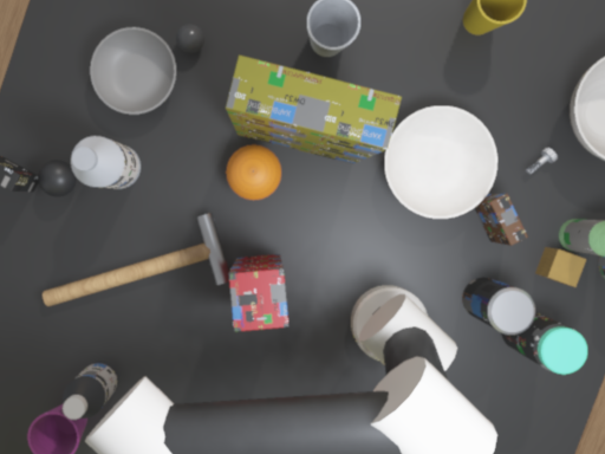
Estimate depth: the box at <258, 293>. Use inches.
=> 30
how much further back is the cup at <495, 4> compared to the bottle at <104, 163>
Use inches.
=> 6
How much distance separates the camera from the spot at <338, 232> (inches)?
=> 39
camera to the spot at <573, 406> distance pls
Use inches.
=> 40
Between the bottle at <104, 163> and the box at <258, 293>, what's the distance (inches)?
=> 11
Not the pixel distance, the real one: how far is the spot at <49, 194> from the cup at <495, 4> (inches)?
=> 29
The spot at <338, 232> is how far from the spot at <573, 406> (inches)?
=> 18
